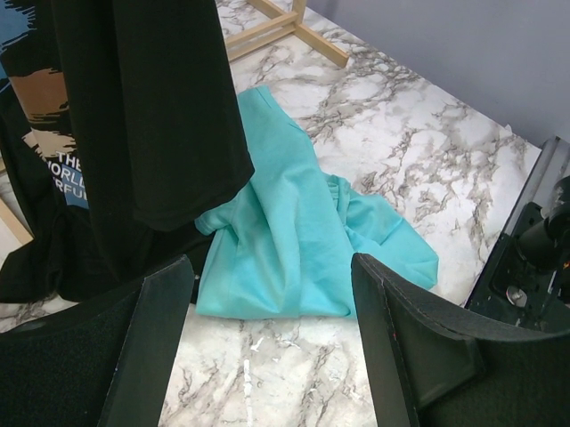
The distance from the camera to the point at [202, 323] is 0.390 m.
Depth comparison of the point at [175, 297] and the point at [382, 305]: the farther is the point at [175, 297].
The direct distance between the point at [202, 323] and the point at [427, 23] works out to 0.689 m.
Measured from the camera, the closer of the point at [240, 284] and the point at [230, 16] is the point at [240, 284].
